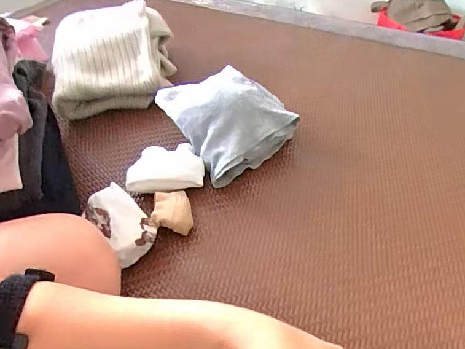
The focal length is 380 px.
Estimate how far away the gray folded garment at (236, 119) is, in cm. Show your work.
Edges: (161, 89), (227, 184)
Physical span ≈ 16.9 cm
Span in pixels = √((227 − 161)² + (184 − 89)²) = 116 px
Depth = focal length × physical span ÷ span in pixels = 380 × 16.9 ÷ 116 = 55.4 cm
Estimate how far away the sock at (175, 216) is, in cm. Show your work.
Edges: (183, 190), (183, 236)
Physical span ≈ 5.4 cm
Span in pixels = 236 − 190 = 46 px
Depth = focal length × physical span ÷ span in pixels = 380 × 5.4 ÷ 46 = 44.6 cm
